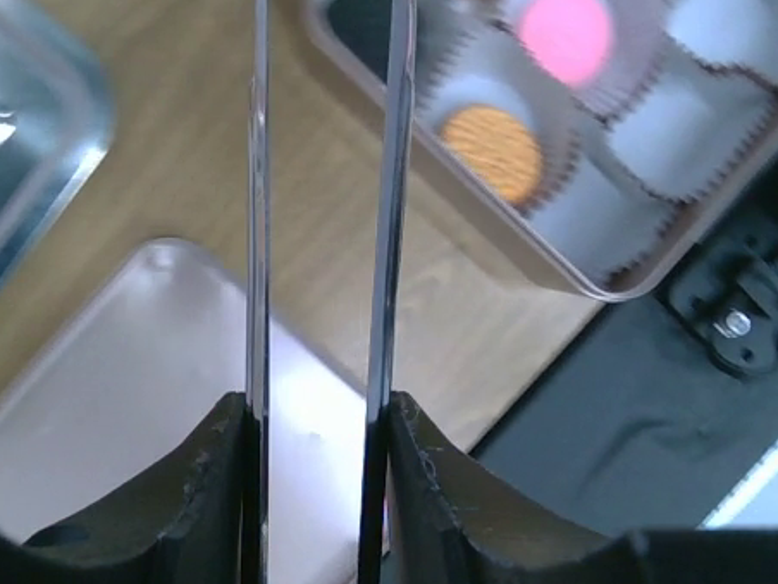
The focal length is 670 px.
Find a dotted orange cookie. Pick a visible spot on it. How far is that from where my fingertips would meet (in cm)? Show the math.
Where the fingertips would meet: pixel (317, 409), depth: about 14.9 cm
Dotted orange cookie: pixel (489, 142), depth: about 30.3 cm
Forward = object depth - fingertip depth = 30.3 - 14.9 = 15.4 cm
Right of the fingertips: about 7.6 cm
Down from the fingertips: about -10.2 cm
Straight-line distance = sqrt(forward^2 + right^2 + down^2) = sqrt(15.4^2 + 7.6^2 + (-10.2)^2) = 20.0 cm
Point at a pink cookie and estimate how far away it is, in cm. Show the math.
Position in the image: (567, 31)
Edges: (539, 64), (601, 2)
Apparent span = sqrt((601 - 539)^2 + (64 - 2)^2) = 88 px
True span: about 4.1 cm
Depth = focal length * true span / apparent span = 670 * 4.1 / 88 = 31.2 cm
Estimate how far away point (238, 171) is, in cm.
31.4
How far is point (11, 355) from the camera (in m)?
0.317
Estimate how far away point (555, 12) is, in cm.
30.3
